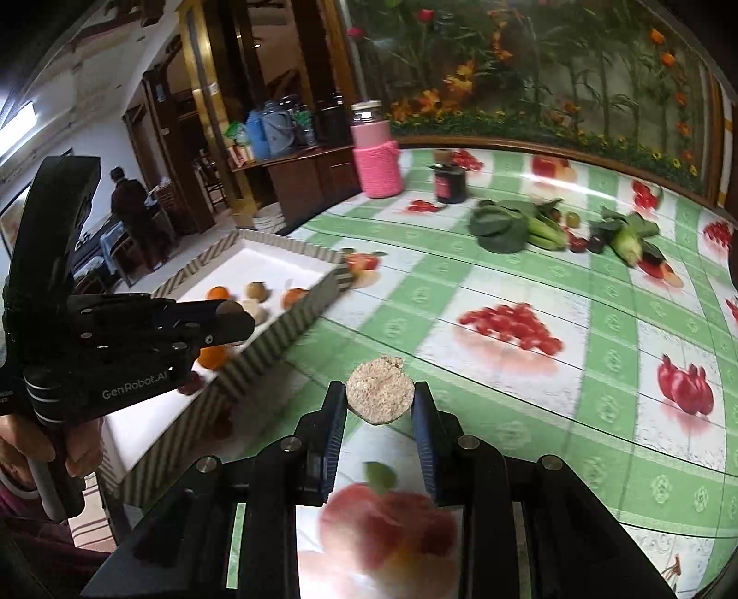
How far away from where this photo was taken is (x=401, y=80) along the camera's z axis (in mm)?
1016

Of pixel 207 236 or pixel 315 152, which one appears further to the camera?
pixel 207 236

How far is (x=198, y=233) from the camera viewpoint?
3172mm

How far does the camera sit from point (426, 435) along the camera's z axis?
8.2 cm

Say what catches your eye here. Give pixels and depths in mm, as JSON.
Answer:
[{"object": "beige rough ball", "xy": [379, 395], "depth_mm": 114}, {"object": "tray", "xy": [295, 318], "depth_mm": 252}]

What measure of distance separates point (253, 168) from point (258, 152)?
1.108 ft

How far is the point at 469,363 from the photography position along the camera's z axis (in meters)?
0.211

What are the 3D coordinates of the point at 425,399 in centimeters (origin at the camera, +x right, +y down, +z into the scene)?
(1.8, 3.0, 10.0)

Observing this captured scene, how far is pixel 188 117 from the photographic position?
2917 millimetres

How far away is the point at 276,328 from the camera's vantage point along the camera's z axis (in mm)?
234

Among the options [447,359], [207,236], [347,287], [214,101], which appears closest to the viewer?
[447,359]

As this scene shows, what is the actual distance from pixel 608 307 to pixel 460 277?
16.7 cm

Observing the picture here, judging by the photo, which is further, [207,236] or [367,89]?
[207,236]

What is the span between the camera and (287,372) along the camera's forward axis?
0.763ft

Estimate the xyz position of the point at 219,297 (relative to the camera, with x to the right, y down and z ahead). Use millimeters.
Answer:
(-182, -23, 293)

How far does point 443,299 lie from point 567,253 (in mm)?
190

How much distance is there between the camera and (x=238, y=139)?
1499 millimetres

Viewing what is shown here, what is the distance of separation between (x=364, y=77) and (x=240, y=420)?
62.52 inches
